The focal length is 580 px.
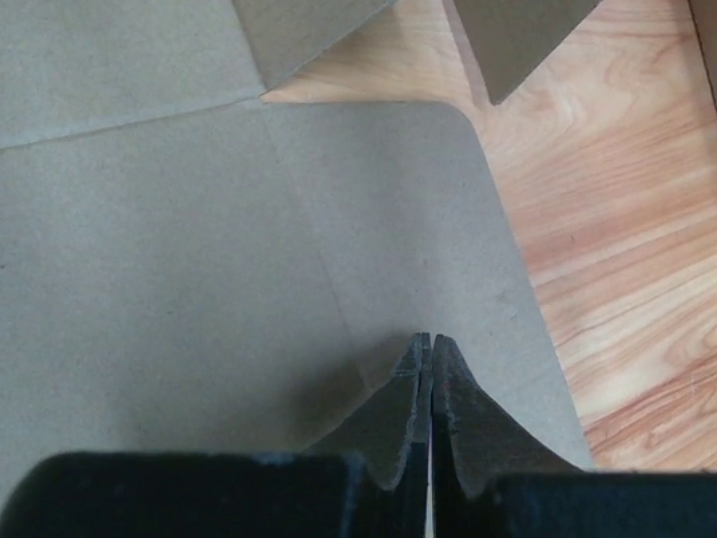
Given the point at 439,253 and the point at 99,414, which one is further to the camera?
the point at 439,253

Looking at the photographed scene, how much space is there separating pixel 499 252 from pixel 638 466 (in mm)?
85

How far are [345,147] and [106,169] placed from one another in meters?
0.056

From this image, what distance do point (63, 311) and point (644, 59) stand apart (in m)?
0.199

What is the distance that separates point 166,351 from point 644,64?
0.186 meters

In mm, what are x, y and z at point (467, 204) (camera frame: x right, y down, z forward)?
(32, -19, 166)

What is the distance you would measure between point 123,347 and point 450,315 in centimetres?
8.0

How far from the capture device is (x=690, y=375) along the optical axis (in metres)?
0.188

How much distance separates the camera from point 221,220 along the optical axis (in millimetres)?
141

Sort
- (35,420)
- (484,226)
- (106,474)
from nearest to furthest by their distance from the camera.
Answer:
(106,474), (35,420), (484,226)

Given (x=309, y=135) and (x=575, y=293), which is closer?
(x=309, y=135)

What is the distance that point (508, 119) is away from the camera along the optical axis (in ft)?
0.576

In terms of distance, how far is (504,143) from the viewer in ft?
0.571

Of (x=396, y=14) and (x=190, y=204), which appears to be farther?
(x=396, y=14)

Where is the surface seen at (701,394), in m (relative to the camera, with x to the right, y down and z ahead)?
(0.121, 0.044, 0.189)

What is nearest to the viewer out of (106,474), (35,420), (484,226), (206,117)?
(106,474)

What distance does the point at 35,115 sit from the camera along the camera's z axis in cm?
13.1

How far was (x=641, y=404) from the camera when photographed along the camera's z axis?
179mm

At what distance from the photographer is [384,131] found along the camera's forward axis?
159mm

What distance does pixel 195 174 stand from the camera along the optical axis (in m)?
0.141

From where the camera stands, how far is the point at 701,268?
197 millimetres

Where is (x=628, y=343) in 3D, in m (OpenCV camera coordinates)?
(0.089, 0.025, 0.180)
